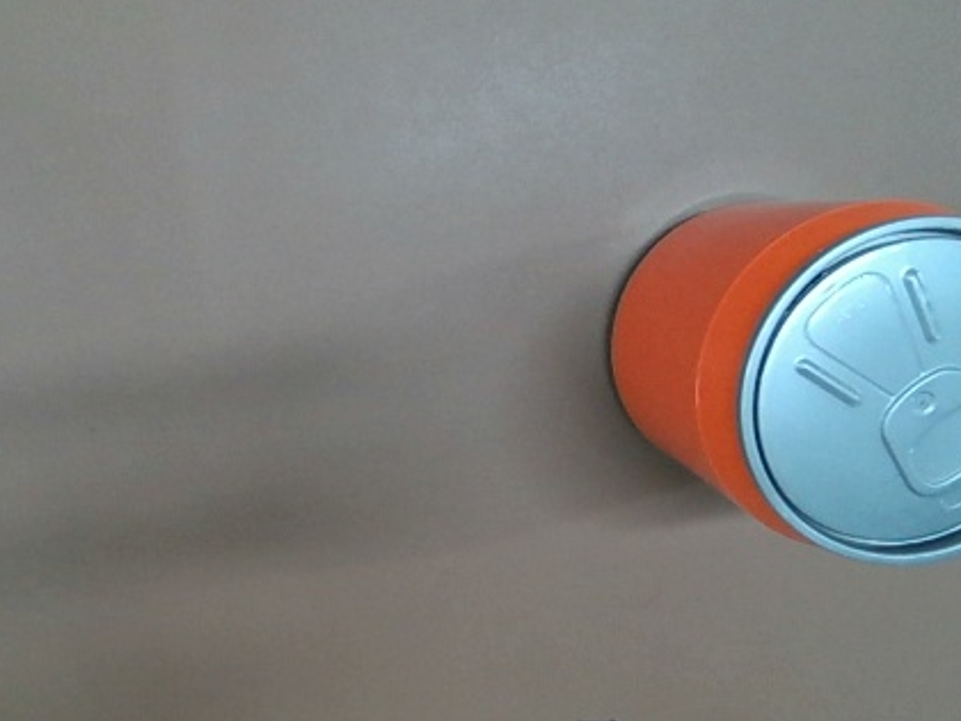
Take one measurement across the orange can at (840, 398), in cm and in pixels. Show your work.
Actual size ≈ 16.3 cm
Opposite edges: (795, 536), (907, 199)
Size in the image = √((907 - 795)² + (536 - 199)²) = 355 px
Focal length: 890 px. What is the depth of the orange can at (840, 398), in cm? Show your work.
Distance = focal length · actual size / size in the image = 890 · 16.3 / 355 = 40.9 cm
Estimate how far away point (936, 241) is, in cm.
38.5
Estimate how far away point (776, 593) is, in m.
0.645
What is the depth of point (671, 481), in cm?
62.6
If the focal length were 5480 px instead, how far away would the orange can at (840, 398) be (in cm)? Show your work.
Distance = focal length · actual size / size in the image = 5480 · 16.3 / 355 = 251.6 cm
